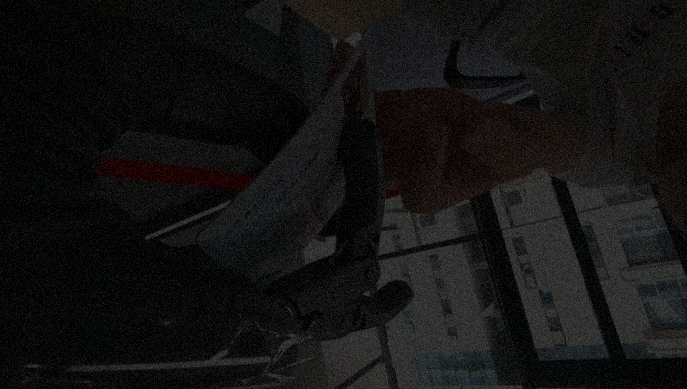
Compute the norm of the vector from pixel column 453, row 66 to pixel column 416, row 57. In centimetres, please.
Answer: 119 centimeters
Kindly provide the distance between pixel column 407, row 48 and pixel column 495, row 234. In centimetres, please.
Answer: 177 centimeters
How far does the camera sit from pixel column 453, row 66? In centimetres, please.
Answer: 101 centimeters
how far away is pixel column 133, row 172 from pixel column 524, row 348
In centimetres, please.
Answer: 301 centimeters
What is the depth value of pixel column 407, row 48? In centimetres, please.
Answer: 198 centimeters
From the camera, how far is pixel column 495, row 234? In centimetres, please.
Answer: 295 centimeters
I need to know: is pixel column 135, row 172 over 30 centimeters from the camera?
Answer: yes
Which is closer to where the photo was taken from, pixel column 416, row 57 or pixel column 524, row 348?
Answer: pixel column 416, row 57
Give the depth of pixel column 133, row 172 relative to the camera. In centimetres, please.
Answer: 79 centimeters
